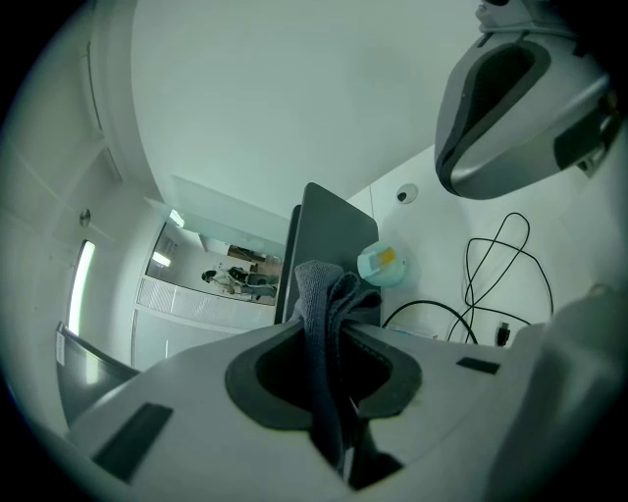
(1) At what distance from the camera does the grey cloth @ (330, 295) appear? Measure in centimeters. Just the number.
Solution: 10.3
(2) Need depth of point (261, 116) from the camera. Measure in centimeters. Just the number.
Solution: 78.8
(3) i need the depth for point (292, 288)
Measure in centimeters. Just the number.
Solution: 21.3
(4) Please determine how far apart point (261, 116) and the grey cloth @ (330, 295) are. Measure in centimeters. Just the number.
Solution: 123.8
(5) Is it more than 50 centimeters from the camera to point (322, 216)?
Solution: no
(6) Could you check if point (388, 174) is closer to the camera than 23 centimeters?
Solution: no
